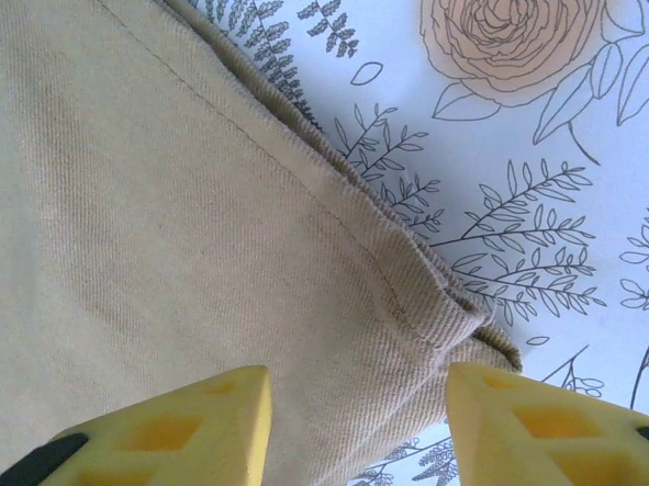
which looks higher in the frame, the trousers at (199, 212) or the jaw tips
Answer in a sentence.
The trousers at (199, 212) is higher in the frame.
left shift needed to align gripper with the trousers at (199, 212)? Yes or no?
yes
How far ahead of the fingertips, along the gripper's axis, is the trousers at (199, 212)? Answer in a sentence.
The axial distance from the jaws to the trousers at (199, 212) is 6.1 cm.
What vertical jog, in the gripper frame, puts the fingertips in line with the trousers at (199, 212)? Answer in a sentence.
In the wrist view, the vertical jog that puts the tool tip in line with the trousers at (199, 212) is 1.4 cm up.
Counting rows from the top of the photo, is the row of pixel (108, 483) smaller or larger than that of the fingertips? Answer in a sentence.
The row number is larger for pixel (108, 483).
